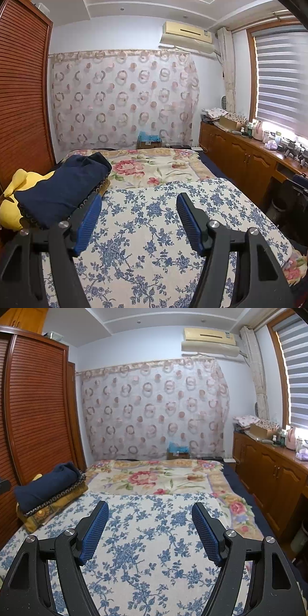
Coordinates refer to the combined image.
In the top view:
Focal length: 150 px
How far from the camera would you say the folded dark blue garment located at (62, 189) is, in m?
approximately 0.301 metres

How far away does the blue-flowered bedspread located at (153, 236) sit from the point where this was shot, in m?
approximately 0.323 metres

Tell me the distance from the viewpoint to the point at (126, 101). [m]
approximately 2.012 metres

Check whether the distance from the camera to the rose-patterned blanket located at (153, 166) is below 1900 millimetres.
yep

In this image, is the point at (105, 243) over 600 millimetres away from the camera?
nope

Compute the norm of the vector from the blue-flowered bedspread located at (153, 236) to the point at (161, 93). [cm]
approximately 208.8 centimetres

